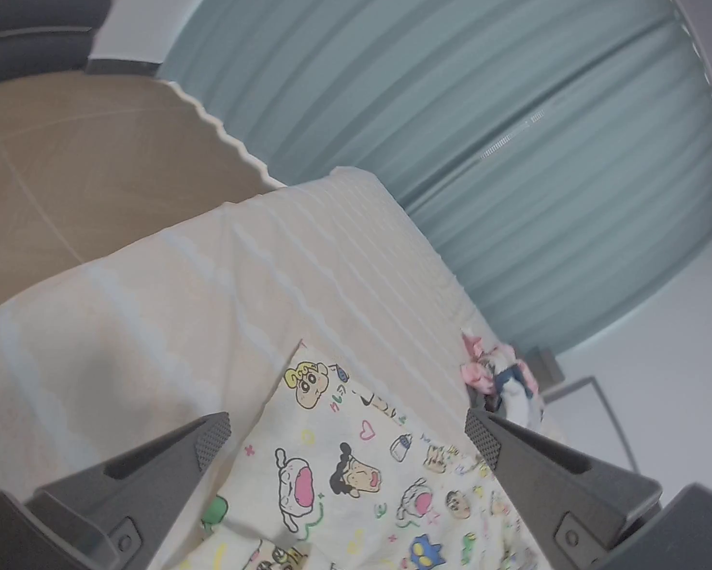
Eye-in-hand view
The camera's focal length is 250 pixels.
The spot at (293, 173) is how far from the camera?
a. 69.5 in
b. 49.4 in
b

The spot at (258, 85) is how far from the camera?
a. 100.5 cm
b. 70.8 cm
a

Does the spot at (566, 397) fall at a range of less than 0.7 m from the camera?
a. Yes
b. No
b

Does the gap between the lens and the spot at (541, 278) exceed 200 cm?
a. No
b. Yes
a

